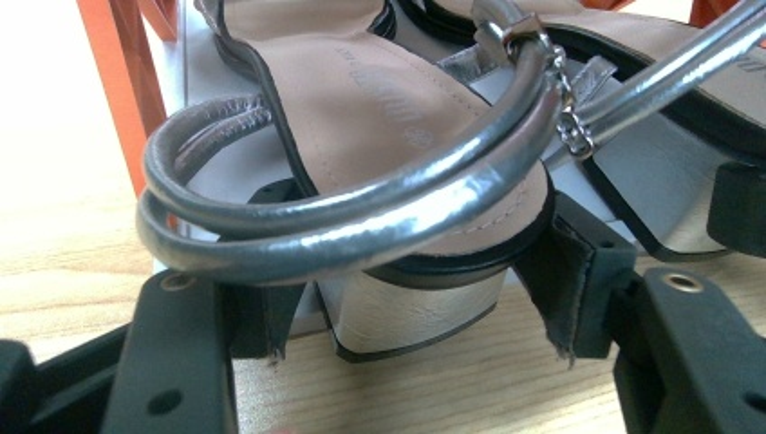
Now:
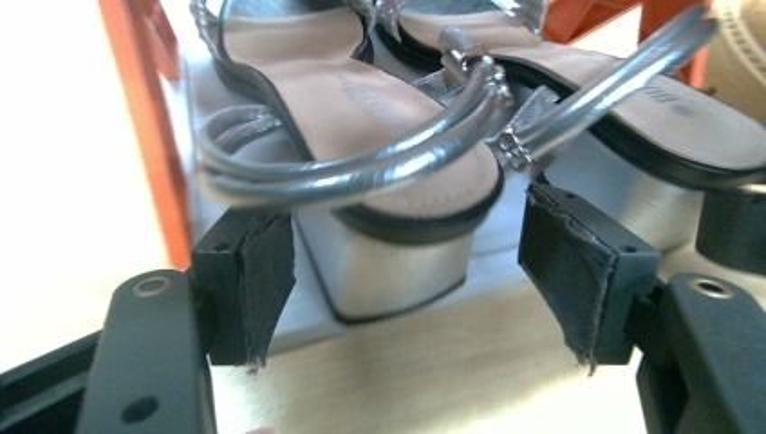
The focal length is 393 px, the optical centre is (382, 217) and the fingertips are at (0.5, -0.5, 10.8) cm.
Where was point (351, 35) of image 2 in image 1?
[370, 2]
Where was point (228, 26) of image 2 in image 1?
out of view
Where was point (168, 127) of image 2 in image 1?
[156, 94]
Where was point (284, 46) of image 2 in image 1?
[290, 16]
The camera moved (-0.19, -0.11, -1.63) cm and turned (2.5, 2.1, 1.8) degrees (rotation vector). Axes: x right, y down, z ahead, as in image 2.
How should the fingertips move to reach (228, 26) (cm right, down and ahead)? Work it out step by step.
Same point in image 1: out of view, so can't triangulate
Depth ≈ 20.4 cm
Right of the camera = (x − centre x) × depth ÷ focal length = (228 − 382) × 20.4 ÷ 393 = -8.0 cm
Down from the camera = (y − centre y) × depth ÷ focal length = (26 − 217) × 20.4 ÷ 393 = -9.9 cm
Offset = (right, down, depth) − fingertips = (-8.0, -9.9, 20.4) − (0.5, -0.5, 10.8) = (-8.5, -9.4, 9.6) cm
Between the fingers? no
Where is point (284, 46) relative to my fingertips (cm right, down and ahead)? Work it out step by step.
Same point in image 1: (290, 16)
Lens distortion: small
With the camera's turn undone = (290, 16) rotated by (-2.5, -2.1, -1.8) degrees = (271, 39)
Disparity in x = 271 − 284 = -13 px
Pixels from centre = 271 − 382 = -111 px
Depth = (focal length × move right − pixels from centre × move ahead) ÷ disparity = (393 × (-0.19) − (-111) × (-1.63)) ÷ (-13) = (-74.67 − 180.93) ÷ (-13) = -255.6 ÷ (-13) = 19.7 cm
Right of the camera = (x − centre x) × depth ÷ focal length = (284 − 382) × 19.7 ÷ 393 = -4.9 cm
Down from the camera = (y − centre y) × depth ÷ focal length = (46 − 217) × 19.7 ÷ 393 = -8.6 cm
Offset = (right, down, depth) − fingertips = (-4.9, -8.6, 19.7) − (0.5, -0.5, 10.8) = (-5.4, -8.1, 8.9) cm
Between the fingers? no
